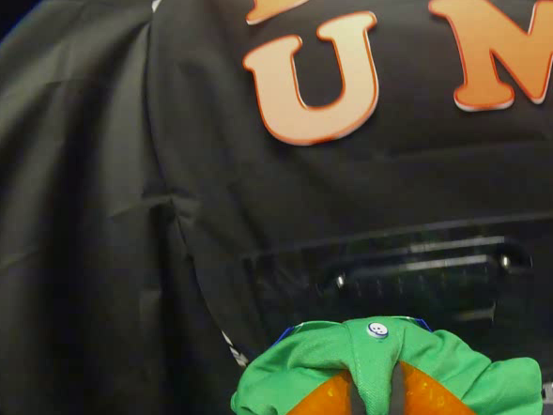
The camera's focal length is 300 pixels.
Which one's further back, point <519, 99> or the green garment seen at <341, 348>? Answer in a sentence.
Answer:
Of point <519, 99> and the green garment seen at <341, 348>, the more remote from the camera is point <519, 99>.
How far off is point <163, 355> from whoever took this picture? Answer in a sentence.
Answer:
The range from the camera to point <163, 355> is 637 millimeters.
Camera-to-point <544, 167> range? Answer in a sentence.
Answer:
Point <544, 167> sits 420 millimeters from the camera.
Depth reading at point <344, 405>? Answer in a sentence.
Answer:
Relative to the camera, point <344, 405> sits at a depth of 90 millimeters.
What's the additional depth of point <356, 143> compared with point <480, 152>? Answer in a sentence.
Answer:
Compared with point <480, 152>, point <356, 143> is farther from the lens by 124 millimeters.
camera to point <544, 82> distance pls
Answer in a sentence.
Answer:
From the viewpoint of this photo, point <544, 82> is 378 millimeters away.
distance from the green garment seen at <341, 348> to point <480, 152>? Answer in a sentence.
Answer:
As the crow flies, the green garment seen at <341, 348> to point <480, 152> is 549 millimeters.
